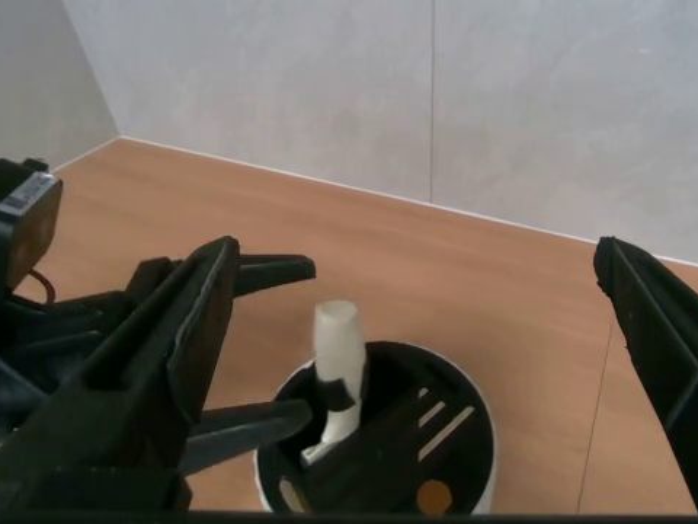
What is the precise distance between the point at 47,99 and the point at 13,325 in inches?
34.35

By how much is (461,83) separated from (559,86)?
12.2 centimetres

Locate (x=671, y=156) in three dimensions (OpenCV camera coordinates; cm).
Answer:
(37.9, -12.4, 52.7)

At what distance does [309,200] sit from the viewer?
0.854 m

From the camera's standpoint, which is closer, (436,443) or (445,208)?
(436,443)

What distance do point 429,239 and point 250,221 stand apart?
1.014ft

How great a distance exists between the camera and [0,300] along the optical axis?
0.257 metres

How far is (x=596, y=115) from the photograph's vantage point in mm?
543

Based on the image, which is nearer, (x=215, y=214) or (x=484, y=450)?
(x=484, y=450)

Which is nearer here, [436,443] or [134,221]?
[436,443]

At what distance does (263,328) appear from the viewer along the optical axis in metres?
0.616

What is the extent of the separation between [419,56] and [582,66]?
20.3 centimetres

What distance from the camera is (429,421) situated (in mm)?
320

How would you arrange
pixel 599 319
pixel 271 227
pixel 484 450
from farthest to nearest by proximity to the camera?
pixel 271 227 > pixel 599 319 > pixel 484 450

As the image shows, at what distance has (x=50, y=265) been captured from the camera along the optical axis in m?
0.799

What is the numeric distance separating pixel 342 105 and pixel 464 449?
0.557m

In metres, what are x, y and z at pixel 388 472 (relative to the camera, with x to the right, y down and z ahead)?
(0.026, 0.132, 0.297)

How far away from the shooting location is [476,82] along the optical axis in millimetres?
595

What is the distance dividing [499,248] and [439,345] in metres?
0.207

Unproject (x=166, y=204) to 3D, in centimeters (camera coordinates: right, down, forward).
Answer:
(-33.3, -10.6, 90.0)

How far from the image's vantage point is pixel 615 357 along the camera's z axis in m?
0.504

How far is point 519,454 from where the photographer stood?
17.28 inches

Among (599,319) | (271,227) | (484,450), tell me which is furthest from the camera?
(271,227)
